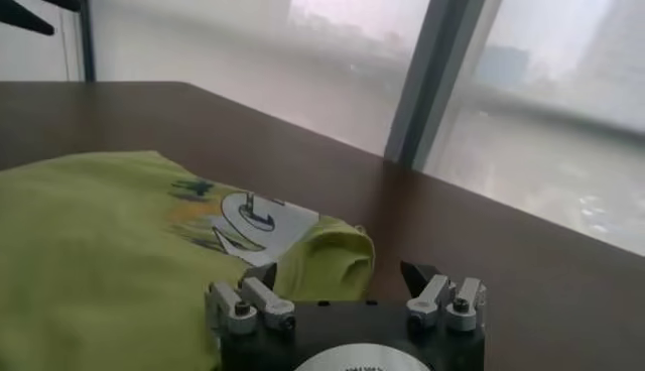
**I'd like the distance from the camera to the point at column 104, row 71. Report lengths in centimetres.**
115.1 cm or so.

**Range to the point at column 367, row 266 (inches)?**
About 10.2 in.

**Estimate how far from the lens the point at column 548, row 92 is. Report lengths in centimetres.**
The point at column 548, row 92 sits about 62.2 cm away.

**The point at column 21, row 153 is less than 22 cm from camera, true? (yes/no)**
No

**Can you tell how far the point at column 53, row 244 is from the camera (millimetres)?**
It's 228 mm away.

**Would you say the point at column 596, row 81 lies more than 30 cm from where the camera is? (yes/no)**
Yes

